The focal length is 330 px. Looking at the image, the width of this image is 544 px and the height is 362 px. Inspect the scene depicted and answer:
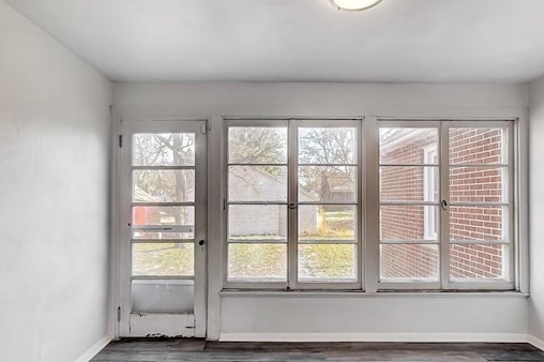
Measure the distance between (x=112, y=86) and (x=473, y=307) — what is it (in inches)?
160

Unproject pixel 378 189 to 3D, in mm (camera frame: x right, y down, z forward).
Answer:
(1026, 83, 3136)

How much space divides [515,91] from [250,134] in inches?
101

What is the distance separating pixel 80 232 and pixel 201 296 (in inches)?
47.4

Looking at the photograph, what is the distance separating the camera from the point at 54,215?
2.31m

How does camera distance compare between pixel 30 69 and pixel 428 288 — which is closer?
pixel 30 69

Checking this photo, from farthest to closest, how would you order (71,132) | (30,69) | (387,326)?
(387,326) > (71,132) > (30,69)

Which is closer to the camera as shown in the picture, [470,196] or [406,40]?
[406,40]

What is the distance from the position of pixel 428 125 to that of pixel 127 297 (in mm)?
3362

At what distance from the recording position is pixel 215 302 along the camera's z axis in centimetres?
305

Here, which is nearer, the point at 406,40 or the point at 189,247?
the point at 406,40

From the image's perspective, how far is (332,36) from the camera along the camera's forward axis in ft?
7.50

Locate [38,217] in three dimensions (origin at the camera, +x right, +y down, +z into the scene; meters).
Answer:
(-1.55, 0.25, 2.15)

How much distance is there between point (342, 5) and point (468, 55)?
1.39 metres

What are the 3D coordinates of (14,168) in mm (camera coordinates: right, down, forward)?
(-1537, -70, 1955)

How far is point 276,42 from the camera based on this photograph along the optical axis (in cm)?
236

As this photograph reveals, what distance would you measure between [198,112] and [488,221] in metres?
3.01

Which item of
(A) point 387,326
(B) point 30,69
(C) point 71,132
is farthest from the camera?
(A) point 387,326

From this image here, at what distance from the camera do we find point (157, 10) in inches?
78.0

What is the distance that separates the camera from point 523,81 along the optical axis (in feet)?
10.2

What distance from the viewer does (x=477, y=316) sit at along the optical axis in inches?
120

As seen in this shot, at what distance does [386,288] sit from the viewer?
10.1ft

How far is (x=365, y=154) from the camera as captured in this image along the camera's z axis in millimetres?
3152
